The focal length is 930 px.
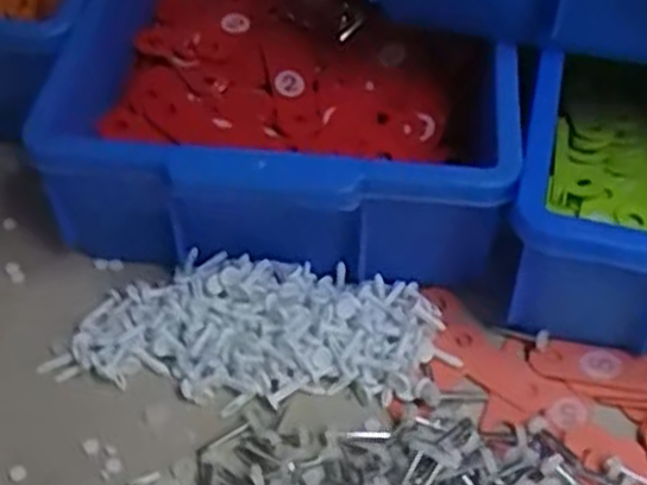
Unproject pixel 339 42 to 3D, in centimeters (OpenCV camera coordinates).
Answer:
(1.0, -12.6, 57.7)

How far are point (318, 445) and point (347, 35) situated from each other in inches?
10.40

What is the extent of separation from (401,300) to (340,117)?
0.116m

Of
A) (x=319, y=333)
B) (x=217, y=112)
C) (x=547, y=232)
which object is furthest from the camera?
(x=217, y=112)

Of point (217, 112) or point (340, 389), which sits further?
point (217, 112)

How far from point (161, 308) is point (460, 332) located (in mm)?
156

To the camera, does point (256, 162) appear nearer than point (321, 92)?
Yes

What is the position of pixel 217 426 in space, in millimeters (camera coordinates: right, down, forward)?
(-51, 88, 450)

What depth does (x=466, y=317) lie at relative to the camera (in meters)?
0.495

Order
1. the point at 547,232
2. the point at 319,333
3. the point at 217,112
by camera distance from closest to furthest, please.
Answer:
the point at 547,232
the point at 319,333
the point at 217,112

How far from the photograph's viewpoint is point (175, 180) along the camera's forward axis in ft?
1.410

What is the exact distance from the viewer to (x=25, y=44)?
477 millimetres

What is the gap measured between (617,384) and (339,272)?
0.152 m

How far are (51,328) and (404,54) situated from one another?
10.18 inches

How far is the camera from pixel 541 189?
42.5 centimetres

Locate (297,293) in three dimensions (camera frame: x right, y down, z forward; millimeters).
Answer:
(-13, 25, 466)

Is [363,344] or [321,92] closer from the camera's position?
[363,344]

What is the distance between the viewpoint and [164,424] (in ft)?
1.480

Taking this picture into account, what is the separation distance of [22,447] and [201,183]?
0.151 metres

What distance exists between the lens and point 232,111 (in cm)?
52.6

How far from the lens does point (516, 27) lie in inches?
19.11

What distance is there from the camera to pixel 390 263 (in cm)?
48.3

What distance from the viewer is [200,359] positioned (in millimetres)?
464
